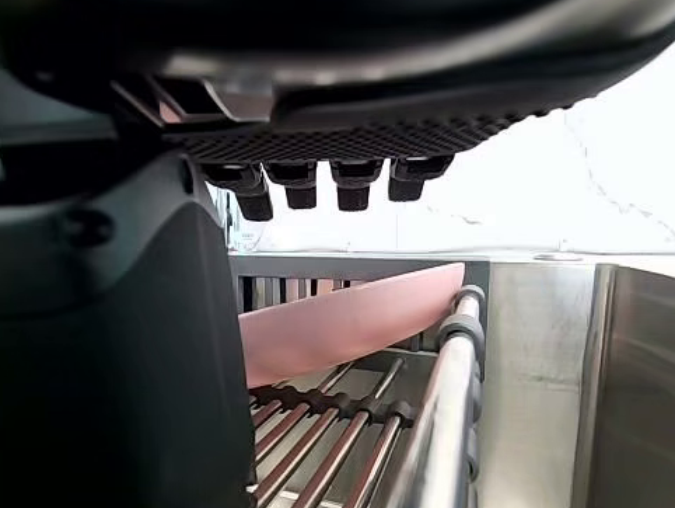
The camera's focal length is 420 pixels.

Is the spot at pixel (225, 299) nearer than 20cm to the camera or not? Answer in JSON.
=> {"estimate": true}
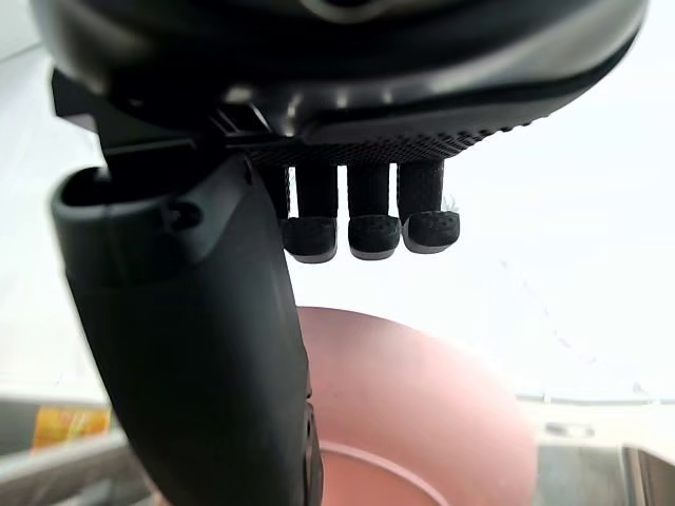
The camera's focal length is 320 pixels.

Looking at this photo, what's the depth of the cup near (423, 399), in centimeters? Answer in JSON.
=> {"estimate_cm": 20.9}
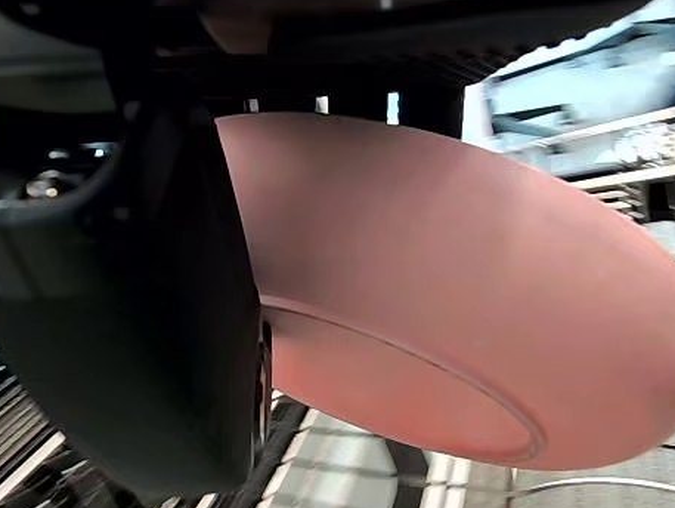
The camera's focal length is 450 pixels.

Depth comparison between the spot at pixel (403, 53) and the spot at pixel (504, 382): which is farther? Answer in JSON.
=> {"estimate": "spot at pixel (504, 382)"}
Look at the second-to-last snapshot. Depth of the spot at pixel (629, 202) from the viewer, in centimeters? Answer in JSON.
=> {"estimate_cm": 37.4}
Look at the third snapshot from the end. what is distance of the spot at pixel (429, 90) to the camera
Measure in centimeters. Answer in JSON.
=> {"estimate_cm": 5.7}
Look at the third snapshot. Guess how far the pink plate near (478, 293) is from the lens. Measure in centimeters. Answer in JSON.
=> {"estimate_cm": 8.2}
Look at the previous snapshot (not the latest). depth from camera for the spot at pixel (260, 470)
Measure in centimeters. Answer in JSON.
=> {"estimate_cm": 6.5}
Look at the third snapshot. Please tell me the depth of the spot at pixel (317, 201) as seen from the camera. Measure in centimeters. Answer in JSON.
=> {"estimate_cm": 8.3}
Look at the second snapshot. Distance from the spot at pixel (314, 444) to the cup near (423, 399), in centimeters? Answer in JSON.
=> {"estimate_cm": 13.3}
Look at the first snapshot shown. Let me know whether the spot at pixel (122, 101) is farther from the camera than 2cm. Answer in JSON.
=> {"estimate": true}
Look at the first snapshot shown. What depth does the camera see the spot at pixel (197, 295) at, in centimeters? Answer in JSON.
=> {"estimate_cm": 5.9}
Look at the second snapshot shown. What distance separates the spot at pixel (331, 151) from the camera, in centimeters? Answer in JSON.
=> {"estimate_cm": 7.7}
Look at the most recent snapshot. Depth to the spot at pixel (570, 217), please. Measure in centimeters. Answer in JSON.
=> {"estimate_cm": 8.4}
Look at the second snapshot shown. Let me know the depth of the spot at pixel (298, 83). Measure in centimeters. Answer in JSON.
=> {"estimate_cm": 4.5}
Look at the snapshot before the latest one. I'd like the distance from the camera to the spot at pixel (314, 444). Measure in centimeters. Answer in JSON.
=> {"estimate_cm": 9.7}
